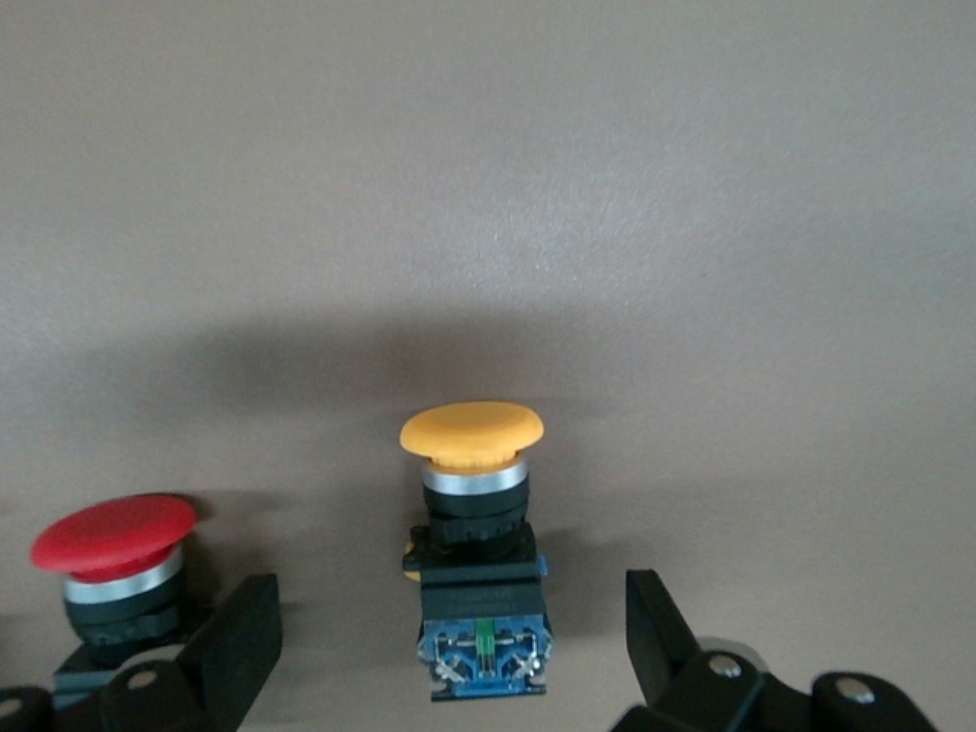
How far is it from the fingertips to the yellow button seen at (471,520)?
roughly 0.019 meters

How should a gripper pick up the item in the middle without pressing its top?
Grip the sides of its dark body.

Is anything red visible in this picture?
Yes, a mushroom-shaped button.

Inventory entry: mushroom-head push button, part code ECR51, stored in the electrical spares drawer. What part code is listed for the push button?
ECR51

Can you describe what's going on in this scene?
Two mushroom-head push buttons, one yellow and one red, rest on a plain grey surface. Black gripper fingers with metal screws reach in from the bottom left and bottom right, and the left one partly covers the red button's base. Soft shadows fall across the surface.

